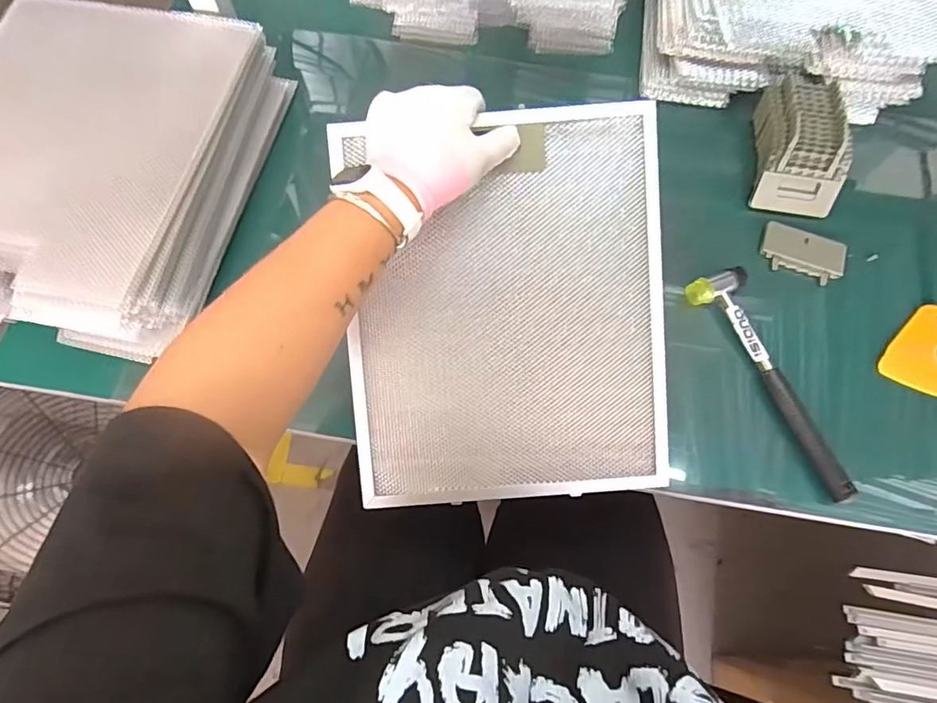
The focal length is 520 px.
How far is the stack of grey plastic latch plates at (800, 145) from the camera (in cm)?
58.9
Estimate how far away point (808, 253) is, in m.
0.56
